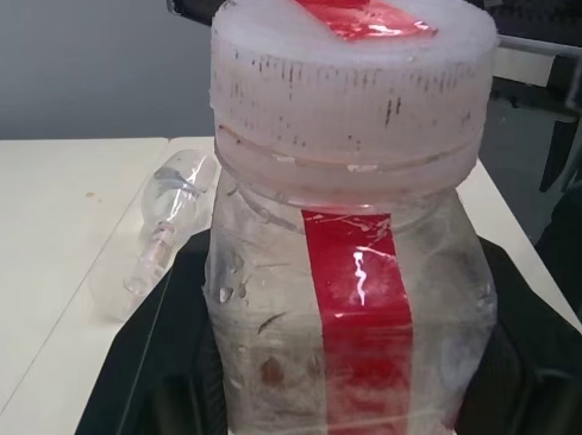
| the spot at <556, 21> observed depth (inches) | 4.0 |
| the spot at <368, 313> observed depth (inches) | 2.3 |
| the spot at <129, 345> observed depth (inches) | 2.5 |
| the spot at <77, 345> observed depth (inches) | 13.3 |
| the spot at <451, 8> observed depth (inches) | 2.6 |
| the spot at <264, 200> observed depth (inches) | 2.5 |
